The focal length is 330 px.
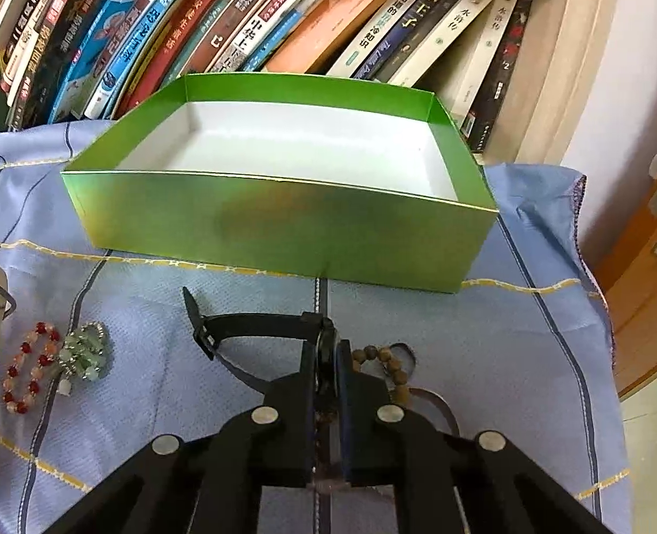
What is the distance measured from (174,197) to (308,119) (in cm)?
20.7

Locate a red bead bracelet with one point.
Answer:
(30, 367)

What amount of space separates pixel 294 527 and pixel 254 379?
3.13 inches

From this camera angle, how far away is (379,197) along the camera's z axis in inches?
6.30

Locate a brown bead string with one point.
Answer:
(387,361)

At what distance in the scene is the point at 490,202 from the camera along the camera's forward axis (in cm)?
16.6

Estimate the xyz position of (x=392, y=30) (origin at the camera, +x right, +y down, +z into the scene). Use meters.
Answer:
(0.064, -0.235, 0.261)

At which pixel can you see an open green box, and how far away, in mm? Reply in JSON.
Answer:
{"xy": [290, 219], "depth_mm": 176}

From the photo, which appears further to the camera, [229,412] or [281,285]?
[281,285]

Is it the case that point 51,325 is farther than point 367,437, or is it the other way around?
point 51,325

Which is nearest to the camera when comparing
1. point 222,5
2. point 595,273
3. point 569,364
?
point 569,364

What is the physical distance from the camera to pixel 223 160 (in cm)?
30.1

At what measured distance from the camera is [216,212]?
0.176 meters

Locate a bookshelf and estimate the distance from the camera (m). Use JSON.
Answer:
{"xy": [280, 12], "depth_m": 0.243}

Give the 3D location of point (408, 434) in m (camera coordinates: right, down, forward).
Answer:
(0.019, 0.040, 0.070)

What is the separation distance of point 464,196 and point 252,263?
0.149 m

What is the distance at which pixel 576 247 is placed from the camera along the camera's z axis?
20.8cm

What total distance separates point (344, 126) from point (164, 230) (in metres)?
0.223

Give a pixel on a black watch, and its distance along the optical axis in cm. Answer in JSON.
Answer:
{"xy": [257, 332], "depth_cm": 15.9}

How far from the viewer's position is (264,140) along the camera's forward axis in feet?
1.093

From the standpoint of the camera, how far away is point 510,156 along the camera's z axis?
11.57 inches

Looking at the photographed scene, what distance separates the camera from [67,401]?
135mm
